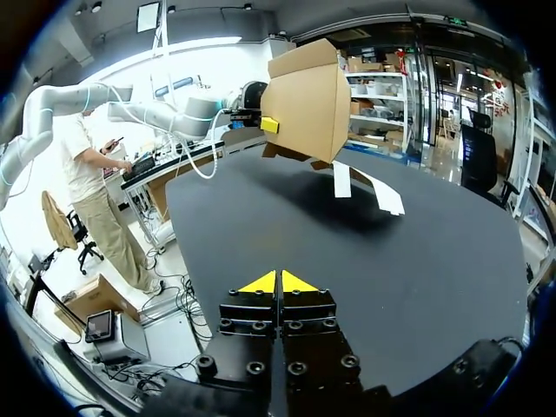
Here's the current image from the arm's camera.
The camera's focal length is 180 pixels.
Input: Depth of the spot at column 222, row 76 from the viewer?
A: 8.9ft B: 14.7ft
Output: A
Input: i need the depth for the spot at column 169, row 159
A: 2.7ft B: 1.1ft C: 1.7ft D: 4.3ft
Output: D
Input: Estimate depth: the spot at column 206, row 269.
A: 0.6ft B: 0.9ft C: 0.4ft
Output: B
Input: how far away is the spot at column 396, row 173 from the camera in this shot
A: 2.8ft B: 0.9ft C: 1.6ft D: 4.9ft
Output: C
Input: Is the spot at column 226, row 132 nearer than 3.4ft to the camera or not?
A: No B: Yes
Output: A
Input: which is nearer, the spot at column 241, row 141 or the spot at column 260, row 314
A: the spot at column 241, row 141 B: the spot at column 260, row 314
Output: B
